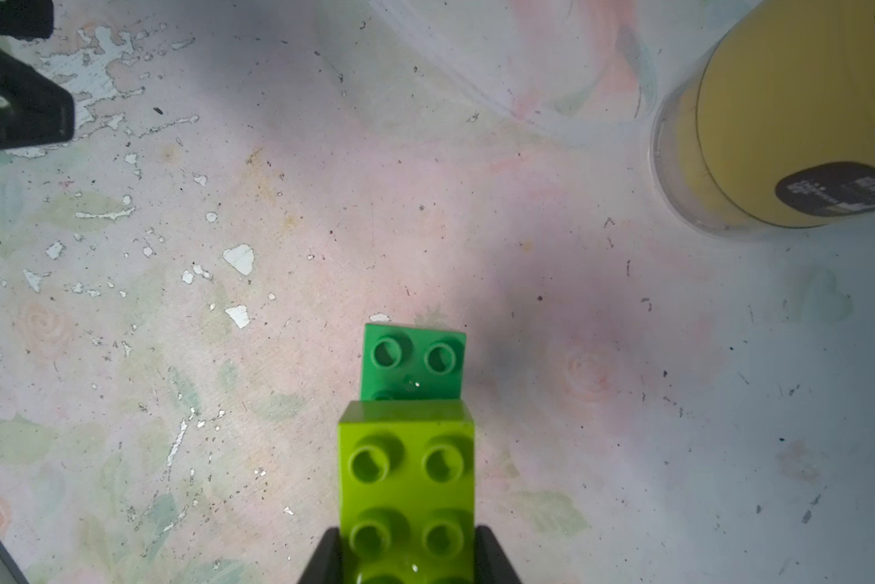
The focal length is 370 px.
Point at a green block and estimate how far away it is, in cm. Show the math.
Position in the image: (406, 443)
Opposite edges: (340, 525), (473, 524)
Size in pixels = sqrt((473 - 340)^2 + (525 - 524)^2) = 133 px
Actual size ≈ 3.0 cm
Distance from the camera = focal length * actual size / size in pixels = 370 * 3.0 / 133 = 8.3 cm
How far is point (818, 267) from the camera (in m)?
0.25
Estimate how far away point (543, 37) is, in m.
0.25
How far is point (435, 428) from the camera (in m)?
0.08
